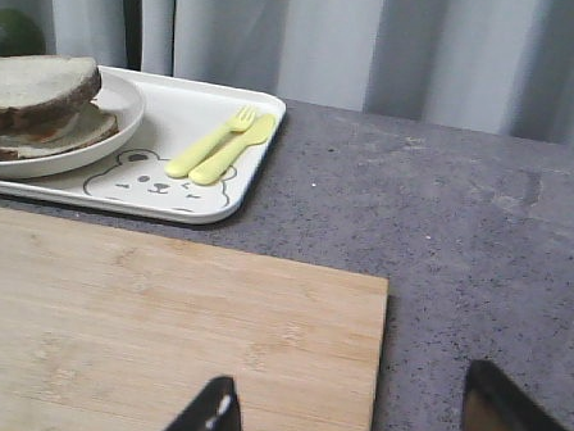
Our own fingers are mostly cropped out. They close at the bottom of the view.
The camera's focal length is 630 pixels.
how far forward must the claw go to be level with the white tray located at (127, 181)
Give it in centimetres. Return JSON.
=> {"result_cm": 40.3}
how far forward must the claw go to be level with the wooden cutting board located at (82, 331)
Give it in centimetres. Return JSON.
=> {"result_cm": 21.5}
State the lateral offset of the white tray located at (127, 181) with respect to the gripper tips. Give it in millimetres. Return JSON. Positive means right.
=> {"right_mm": -183}
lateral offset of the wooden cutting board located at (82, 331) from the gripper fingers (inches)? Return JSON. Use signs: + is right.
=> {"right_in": -5.9}
